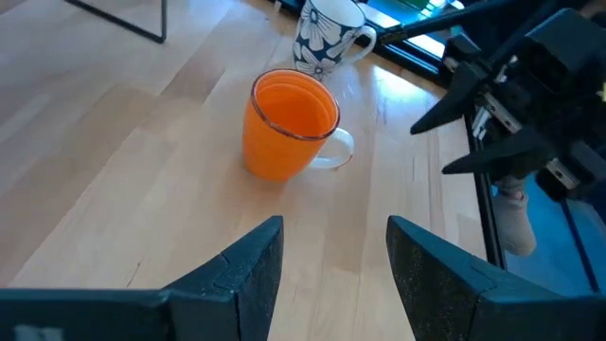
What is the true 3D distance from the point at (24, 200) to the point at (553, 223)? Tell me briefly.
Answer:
My estimate is 2702 mm.
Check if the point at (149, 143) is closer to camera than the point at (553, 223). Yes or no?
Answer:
yes
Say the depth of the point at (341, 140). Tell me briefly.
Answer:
Roughly 436 mm from the viewpoint.
